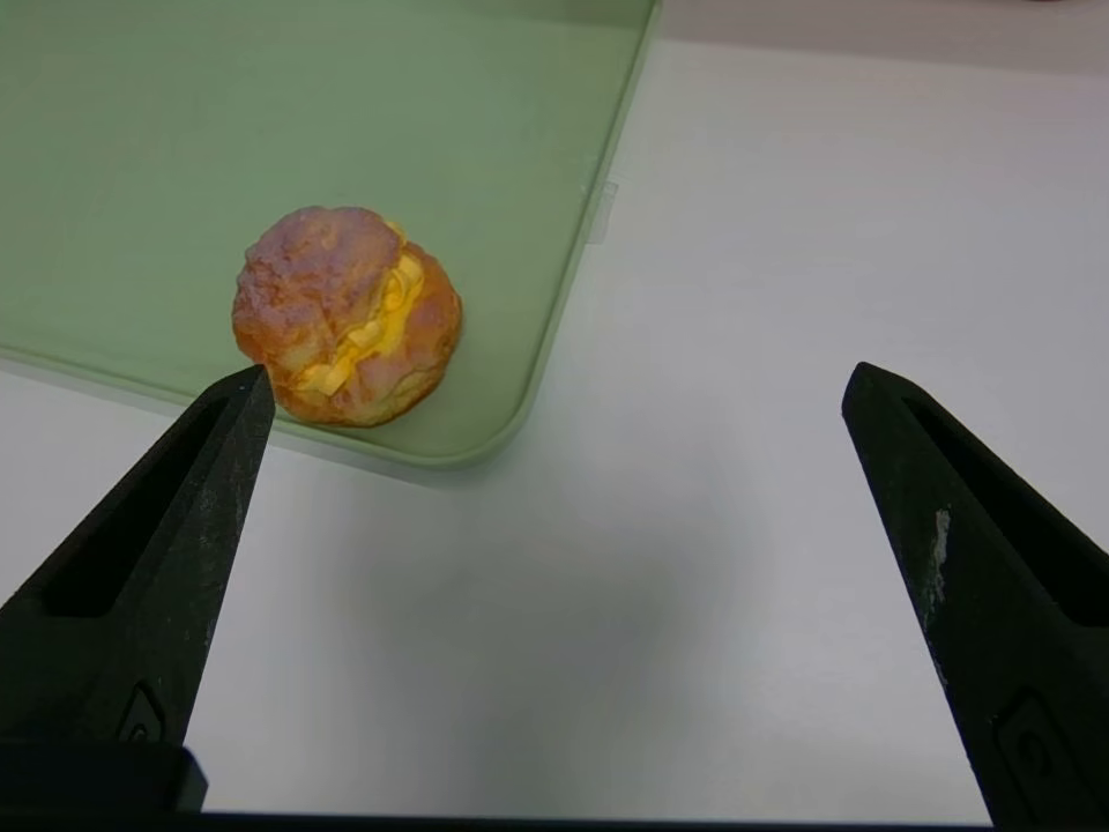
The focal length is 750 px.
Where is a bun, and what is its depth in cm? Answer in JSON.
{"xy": [349, 316], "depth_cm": 23.6}
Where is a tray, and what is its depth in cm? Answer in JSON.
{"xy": [97, 134], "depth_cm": 36.1}
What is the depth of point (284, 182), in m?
0.329
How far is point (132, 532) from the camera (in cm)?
8.6
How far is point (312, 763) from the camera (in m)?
0.235
